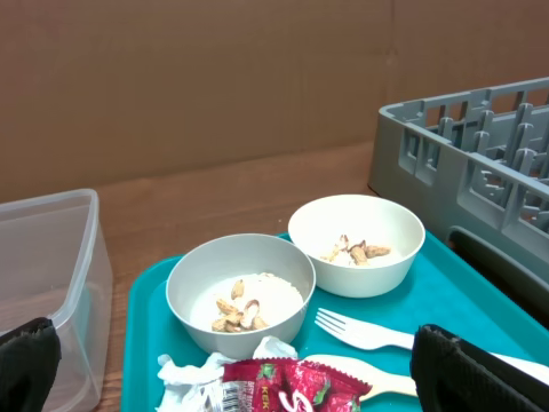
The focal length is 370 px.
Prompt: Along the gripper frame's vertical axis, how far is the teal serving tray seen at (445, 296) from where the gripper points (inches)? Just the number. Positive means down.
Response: +5.4

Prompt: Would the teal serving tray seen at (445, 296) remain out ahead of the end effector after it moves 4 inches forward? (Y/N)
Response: Y

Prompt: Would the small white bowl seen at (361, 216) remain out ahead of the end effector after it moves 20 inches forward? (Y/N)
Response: N

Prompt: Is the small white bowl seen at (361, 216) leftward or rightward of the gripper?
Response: right

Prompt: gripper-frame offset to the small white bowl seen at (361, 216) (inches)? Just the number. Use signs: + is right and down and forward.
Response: +5.3, +4.4, +11.2

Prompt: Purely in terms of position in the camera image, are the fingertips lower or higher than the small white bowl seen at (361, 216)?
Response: lower

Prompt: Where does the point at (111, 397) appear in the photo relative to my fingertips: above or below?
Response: below

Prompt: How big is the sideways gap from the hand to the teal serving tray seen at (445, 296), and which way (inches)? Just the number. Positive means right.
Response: +7.1

